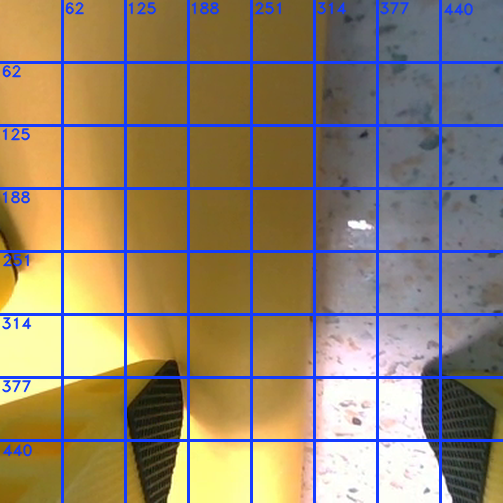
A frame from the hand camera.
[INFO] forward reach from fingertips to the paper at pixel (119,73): 0.7 cm
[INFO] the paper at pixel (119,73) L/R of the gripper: left
